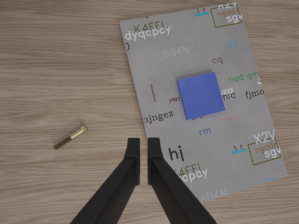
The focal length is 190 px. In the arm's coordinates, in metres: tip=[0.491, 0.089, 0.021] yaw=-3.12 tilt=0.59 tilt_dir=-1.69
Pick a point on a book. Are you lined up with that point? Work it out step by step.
Book: at (214, 138)
Going straight down, the gripper lands at: (136, 142)
Offset right in the picture ~ 0.100 m
Offset up in the picture ~ 0.005 m
Picture right, in the arm's axes = (cos(yaw), sin(yaw)) = (cos(-3.12), sin(-3.12)) = (-1.000, -0.022)
Picture up, in the arm's axes = (-sin(yaw), cos(yaw)) = (0.022, -1.000)
Move = offset right * picture right + offset up * picture up = 0.100 * (-1.000, -0.022) + 0.005 * (0.022, -1.000) = (-0.100, -0.007) m
Goal = tip + move = (0.491, 0.089) + (-0.100, -0.007) = (0.391, 0.082) m
Length of the move = sqrt((-0.100)**2 + (-0.007)**2) = 0.100 m
Lined up (within 0.02 m)? 0.100 >= 0.02, so no
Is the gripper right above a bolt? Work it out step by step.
Bolt: at (71, 136)
Going straight down, the gripper lands at: (136, 142)
Offset right in the picture ~ -0.078 m
Offset up in the picture ~ 0.008 m
Picture right, in the arm's axes = (cos(yaw), sin(yaw)) = (cos(-3.12), sin(-3.12)) = (-1.000, -0.022)
Picture up, in the arm's axes = (-sin(yaw), cos(yaw)) = (0.022, -1.000)
Move = offset right * picture right + offset up * picture up = -0.078 * (-1.000, -0.022) + 0.008 * (0.022, -1.000) = (0.078, -0.006) m
Goal = tip + move = (0.491, 0.089) + (0.078, -0.006) = (0.569, 0.083) m
Length of the move = sqrt(0.078**2 + (-0.006)**2) = 0.078 m
Lined up (within 0.02 m)? 0.078 >= 0.02, so no
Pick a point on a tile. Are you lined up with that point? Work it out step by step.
Tile: at (200, 95)
Going straight down, the gripper lands at: (136, 142)
Offset right in the picture ~ 0.080 m
Offset up in the picture ~ 0.060 m
Picture right, in the arm's axes = (cos(yaw), sin(yaw)) = (cos(-3.12), sin(-3.12)) = (-1.000, -0.022)
Picture up, in the arm's axes = (-sin(yaw), cos(yaw)) = (0.022, -1.000)
Move = offset right * picture right + offset up * picture up = 0.080 * (-1.000, -0.022) + 0.060 * (0.022, -1.000) = (-0.079, -0.062) m
Goal = tip + move = (0.491, 0.089) + (-0.079, -0.062) = (0.412, 0.027) m
Length of the move = sqrt((-0.079)**2 + (-0.062)**2) = 0.100 m
Lined up (within 0.02 m)? 0.100 >= 0.02, so no
